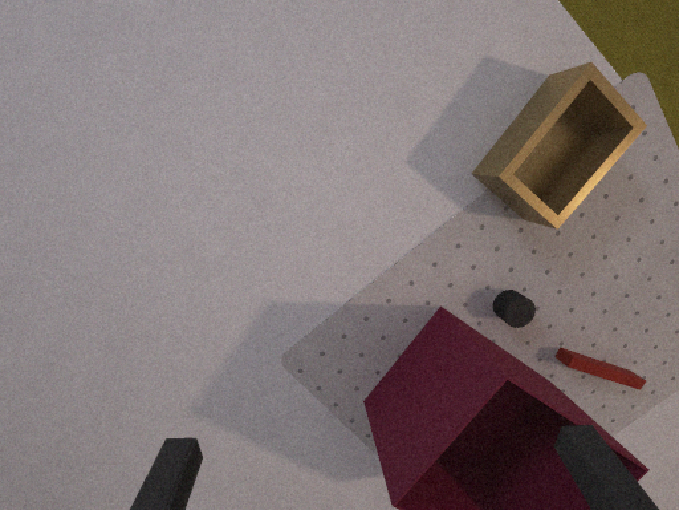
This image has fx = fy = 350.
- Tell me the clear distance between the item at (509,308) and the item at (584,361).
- ~7 centimeters
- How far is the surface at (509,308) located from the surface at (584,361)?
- ~11 centimeters
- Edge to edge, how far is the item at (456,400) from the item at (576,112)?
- ~11 centimeters
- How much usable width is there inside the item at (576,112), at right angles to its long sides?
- ~6 centimeters
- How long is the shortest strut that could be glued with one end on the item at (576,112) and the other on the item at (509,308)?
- ~7 centimeters
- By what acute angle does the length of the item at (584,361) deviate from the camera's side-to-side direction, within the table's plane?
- ~21°
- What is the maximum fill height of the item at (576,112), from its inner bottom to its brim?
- ~4 centimeters
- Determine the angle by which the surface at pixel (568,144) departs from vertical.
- ~90°
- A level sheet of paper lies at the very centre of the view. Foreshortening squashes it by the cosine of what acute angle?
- ~17°
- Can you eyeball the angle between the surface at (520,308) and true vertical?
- ~90°
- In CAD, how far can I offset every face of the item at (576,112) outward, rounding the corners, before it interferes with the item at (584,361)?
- ~15 centimeters
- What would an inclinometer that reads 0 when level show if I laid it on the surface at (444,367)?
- ~90°
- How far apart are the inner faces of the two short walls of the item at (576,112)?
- ~8 centimeters
